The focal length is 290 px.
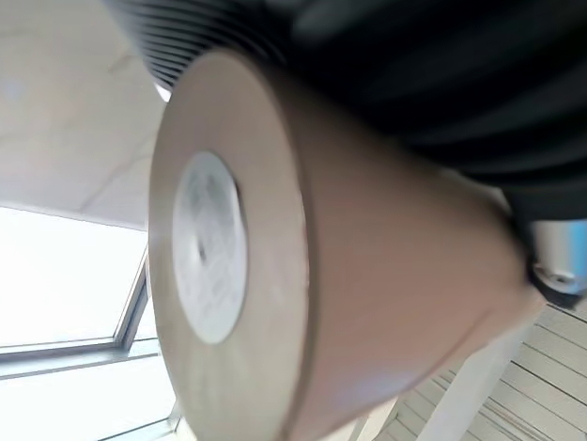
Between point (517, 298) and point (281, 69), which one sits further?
point (517, 298)

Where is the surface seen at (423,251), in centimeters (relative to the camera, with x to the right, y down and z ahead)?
(2.8, 0.7, 6.2)

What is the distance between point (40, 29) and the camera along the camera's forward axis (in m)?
0.87

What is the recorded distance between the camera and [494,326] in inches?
3.17

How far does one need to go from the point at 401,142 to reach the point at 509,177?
0.03 m

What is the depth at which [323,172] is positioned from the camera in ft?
0.18

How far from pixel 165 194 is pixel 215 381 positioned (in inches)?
2.04

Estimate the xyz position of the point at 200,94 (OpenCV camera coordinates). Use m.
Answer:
(-0.022, -0.030, 0.073)

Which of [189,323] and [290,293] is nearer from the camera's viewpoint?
[290,293]

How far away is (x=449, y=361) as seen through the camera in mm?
73

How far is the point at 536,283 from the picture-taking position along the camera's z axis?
0.304 ft

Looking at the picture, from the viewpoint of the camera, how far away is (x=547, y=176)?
62 mm

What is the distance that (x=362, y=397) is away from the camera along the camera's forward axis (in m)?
0.06

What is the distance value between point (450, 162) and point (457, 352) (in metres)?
0.05

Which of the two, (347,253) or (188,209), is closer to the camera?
(347,253)

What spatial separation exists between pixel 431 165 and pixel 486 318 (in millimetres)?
44

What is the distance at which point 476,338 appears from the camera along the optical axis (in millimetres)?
77

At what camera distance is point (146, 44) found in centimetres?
7.6

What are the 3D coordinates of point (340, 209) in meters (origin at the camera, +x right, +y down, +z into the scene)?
(0.009, -0.002, 0.054)

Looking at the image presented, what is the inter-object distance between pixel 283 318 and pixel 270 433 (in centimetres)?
2.2
